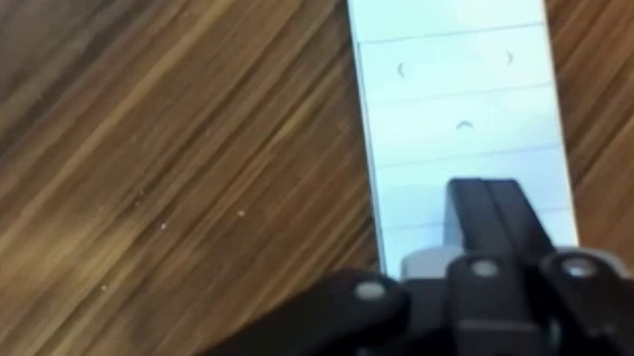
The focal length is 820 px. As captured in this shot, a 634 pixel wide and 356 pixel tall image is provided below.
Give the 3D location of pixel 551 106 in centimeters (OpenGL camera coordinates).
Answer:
(5.2, 1.6, -17.9)

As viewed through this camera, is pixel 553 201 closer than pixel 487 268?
No

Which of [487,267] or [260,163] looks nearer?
[487,267]

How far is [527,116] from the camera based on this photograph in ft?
0.587

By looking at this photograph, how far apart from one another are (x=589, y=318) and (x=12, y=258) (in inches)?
5.26

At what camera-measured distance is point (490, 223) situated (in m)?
0.145

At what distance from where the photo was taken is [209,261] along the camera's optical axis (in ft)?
0.628

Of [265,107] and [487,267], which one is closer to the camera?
[487,267]

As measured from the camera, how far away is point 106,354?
190 millimetres

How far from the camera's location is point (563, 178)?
0.588 feet

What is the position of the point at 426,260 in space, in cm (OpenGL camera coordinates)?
(2.1, -1.6, -15.6)

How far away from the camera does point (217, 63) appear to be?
0.639ft

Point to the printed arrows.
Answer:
(510, 58)

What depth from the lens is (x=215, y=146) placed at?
0.193m

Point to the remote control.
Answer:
(454, 61)

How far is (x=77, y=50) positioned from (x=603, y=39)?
126mm

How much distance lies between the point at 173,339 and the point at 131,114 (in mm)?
53

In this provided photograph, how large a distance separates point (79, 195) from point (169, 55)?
39 mm

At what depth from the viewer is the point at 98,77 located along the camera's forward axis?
0.194 m
